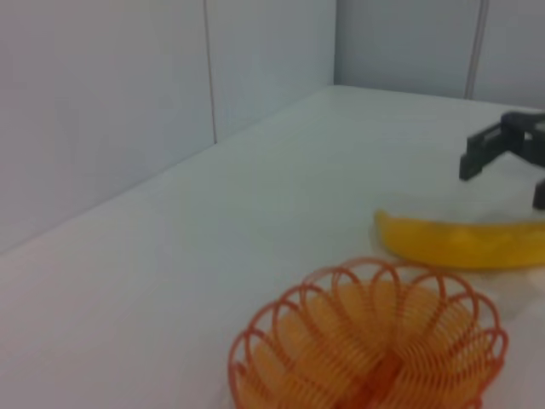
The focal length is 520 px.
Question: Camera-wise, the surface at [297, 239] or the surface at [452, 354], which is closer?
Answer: The surface at [452, 354].

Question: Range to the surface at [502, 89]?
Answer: ~85.9 centimeters.

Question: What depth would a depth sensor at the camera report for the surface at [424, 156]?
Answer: ~65.8 centimeters.

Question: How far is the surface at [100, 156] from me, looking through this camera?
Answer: ~55.1 centimeters.

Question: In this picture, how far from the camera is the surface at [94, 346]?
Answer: ~36.6 centimeters.

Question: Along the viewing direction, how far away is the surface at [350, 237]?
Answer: ~48.6 centimeters.

